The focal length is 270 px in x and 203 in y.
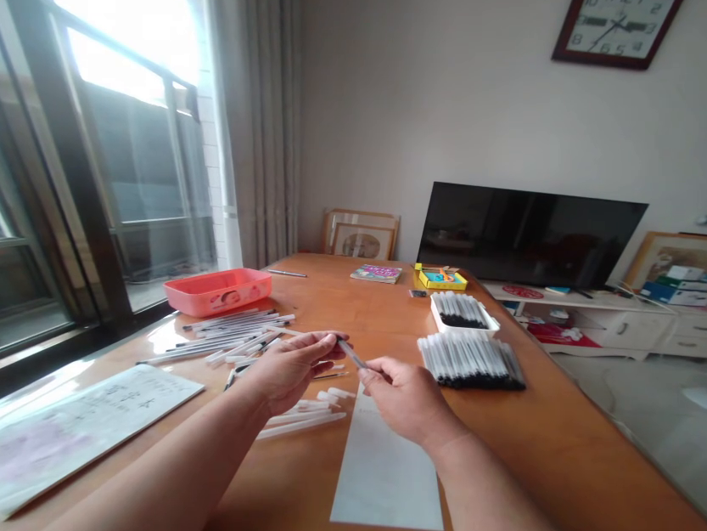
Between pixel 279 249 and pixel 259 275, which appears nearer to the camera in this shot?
pixel 259 275

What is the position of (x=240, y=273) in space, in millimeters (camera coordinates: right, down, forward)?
(-317, 30, 821)

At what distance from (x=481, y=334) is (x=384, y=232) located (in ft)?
4.626

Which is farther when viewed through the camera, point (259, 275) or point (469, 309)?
point (259, 275)

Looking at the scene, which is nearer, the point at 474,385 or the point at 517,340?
the point at 474,385

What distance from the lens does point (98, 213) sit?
0.861 m

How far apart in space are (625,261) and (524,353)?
6.811ft

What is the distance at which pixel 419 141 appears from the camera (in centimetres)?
202.1

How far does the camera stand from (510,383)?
0.396 metres

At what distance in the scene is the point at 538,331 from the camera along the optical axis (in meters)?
1.836

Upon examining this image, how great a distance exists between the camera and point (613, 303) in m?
1.646

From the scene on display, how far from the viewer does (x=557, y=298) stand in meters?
1.595

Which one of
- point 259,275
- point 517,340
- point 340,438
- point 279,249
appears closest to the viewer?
point 340,438

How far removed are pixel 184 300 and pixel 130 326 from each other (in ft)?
2.148

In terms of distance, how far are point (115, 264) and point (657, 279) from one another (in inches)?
123.27

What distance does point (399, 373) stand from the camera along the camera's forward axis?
11.66 inches

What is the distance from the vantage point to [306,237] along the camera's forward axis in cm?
181.0

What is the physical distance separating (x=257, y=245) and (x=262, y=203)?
0.822 feet

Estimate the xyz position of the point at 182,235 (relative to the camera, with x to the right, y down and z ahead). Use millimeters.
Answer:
(-795, -187, 1414)

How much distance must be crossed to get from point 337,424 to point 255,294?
18.45 inches

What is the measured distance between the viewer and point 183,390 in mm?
411

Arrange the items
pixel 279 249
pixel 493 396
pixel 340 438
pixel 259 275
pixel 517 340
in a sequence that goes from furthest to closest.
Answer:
pixel 279 249
pixel 259 275
pixel 517 340
pixel 493 396
pixel 340 438

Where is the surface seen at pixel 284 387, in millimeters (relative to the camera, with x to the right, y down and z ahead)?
(-73, 173, 297)
